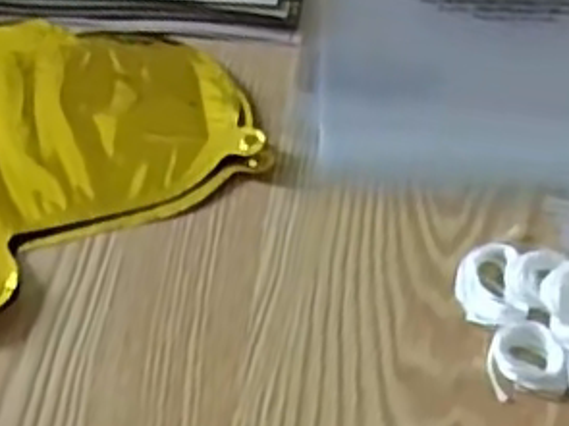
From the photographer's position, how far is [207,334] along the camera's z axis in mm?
428

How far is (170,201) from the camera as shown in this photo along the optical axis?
0.474 metres

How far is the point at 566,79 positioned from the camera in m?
0.535

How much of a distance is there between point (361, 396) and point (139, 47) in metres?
0.223

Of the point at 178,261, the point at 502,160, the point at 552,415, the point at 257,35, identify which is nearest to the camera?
the point at 552,415

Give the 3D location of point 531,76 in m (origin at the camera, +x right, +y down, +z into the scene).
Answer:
(0.119, -0.066, 0.538)

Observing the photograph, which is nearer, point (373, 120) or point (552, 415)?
point (552, 415)

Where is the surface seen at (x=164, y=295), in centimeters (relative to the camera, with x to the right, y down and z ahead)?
(-4.9, 3.4, 44.0)

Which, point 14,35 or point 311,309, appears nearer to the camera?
point 311,309

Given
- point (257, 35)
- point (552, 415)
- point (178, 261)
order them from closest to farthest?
point (552, 415) → point (178, 261) → point (257, 35)

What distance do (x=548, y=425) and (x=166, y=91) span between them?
229 millimetres

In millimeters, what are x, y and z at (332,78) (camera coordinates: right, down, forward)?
(23, -66, 532)

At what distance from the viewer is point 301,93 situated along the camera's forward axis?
523mm

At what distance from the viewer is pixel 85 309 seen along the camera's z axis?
0.434 metres

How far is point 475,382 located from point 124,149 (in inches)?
7.32

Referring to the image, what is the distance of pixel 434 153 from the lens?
0.500 metres

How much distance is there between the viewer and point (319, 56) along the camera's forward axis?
0.541 m

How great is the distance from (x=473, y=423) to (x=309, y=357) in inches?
2.58

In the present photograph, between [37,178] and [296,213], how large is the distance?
0.116 meters

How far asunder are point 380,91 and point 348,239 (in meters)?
0.098

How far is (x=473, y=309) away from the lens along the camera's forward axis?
43.7cm

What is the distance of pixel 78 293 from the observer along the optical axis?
0.439m
